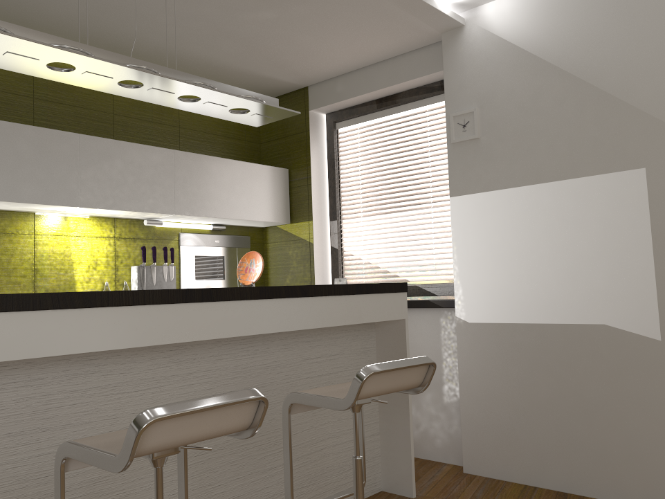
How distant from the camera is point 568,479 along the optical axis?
10.6ft

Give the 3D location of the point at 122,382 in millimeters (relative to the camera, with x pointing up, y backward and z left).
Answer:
(-491, -2260, 775)

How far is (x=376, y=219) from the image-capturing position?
4.49 metres

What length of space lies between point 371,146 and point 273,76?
29.7ft

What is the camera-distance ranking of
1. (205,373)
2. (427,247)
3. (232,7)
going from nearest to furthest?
(205,373), (232,7), (427,247)

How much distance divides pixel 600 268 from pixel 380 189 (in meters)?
1.74

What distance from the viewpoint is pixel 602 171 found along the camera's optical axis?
3163 millimetres

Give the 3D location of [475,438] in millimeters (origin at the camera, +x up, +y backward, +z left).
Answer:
(-1103, -3599, -832)

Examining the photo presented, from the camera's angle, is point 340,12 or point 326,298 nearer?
point 326,298

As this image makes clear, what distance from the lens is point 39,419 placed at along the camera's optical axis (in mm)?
2029

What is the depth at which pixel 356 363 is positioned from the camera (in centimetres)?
328

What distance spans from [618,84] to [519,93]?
529 millimetres

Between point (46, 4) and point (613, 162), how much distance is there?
3058mm

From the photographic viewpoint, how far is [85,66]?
230 centimetres

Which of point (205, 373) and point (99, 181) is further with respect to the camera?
point (99, 181)

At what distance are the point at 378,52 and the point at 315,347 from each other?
6.89 ft

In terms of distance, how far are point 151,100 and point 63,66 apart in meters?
1.48

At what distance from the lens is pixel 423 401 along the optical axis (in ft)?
13.0

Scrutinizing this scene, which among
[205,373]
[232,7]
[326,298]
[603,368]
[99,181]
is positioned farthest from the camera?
[99,181]

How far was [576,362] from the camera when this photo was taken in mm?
3225

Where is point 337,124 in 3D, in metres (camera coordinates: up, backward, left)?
(0.96, -4.74, -0.04)

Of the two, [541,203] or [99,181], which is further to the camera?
[99,181]

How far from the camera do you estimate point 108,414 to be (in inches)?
87.0
